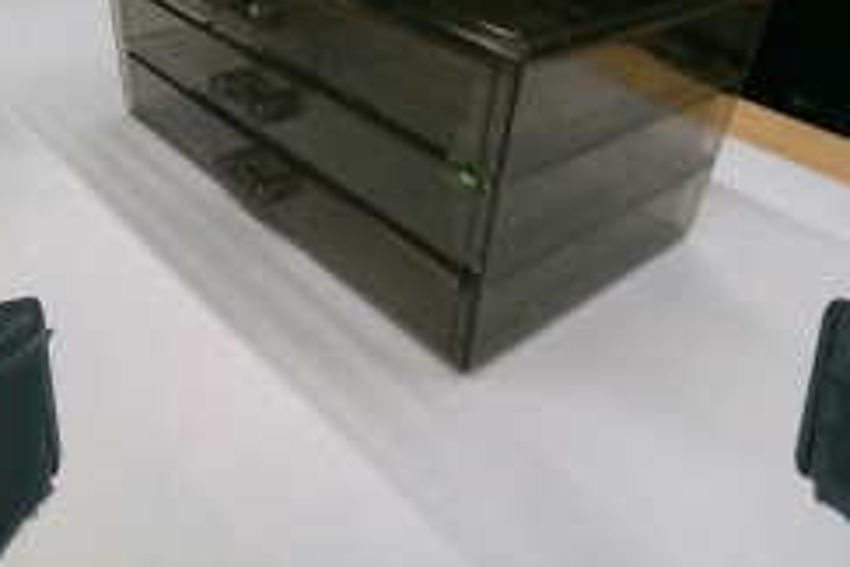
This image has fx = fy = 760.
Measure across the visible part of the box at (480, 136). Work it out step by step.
True size ≈ 26.0 cm
Endpoints: (120, 42), (701, 195)
Size in pixels = √((701 - 120)² + (195 - 42)²) = 601 px
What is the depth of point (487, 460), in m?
0.216
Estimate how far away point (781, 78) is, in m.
1.664
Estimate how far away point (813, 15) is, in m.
1.579
